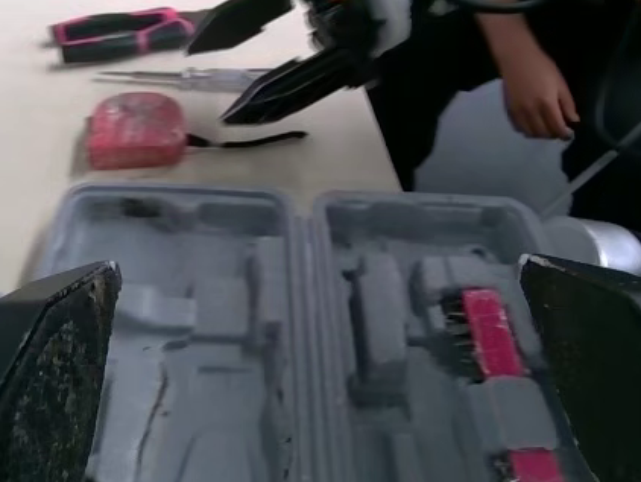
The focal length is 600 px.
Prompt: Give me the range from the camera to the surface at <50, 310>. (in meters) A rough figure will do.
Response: 0.07 meters

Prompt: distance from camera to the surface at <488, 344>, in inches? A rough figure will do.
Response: 10 inches

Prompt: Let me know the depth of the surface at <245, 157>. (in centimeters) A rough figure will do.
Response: 34 centimeters

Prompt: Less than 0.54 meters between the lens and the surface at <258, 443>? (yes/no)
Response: yes

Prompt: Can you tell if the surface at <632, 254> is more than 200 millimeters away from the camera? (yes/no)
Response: yes

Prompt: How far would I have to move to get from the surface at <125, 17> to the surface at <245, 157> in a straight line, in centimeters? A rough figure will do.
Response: 17 centimeters

